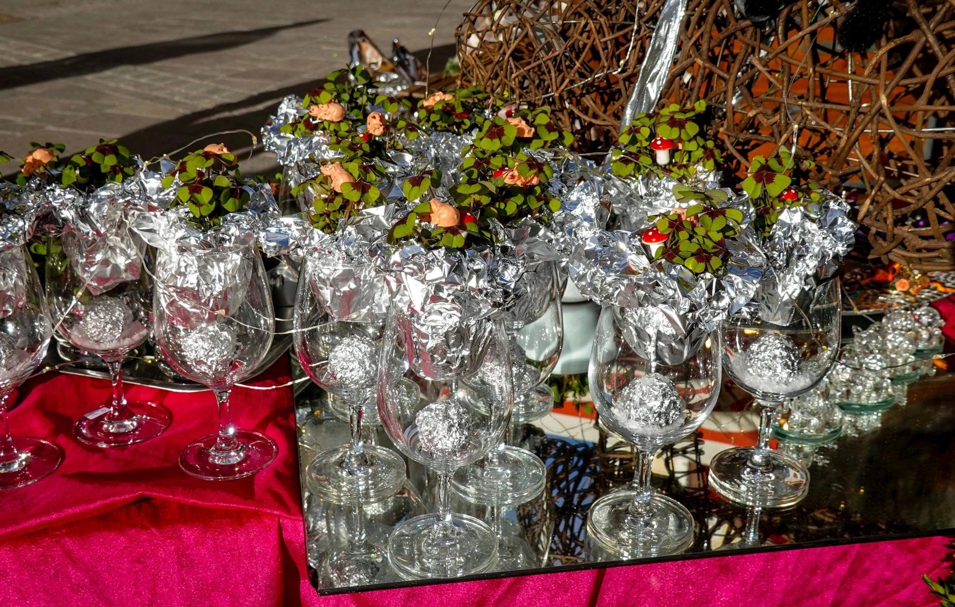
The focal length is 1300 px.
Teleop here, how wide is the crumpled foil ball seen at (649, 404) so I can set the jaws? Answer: 4.8cm
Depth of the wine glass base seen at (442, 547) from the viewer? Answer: 86.3cm
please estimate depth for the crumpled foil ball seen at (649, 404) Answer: 85.4cm
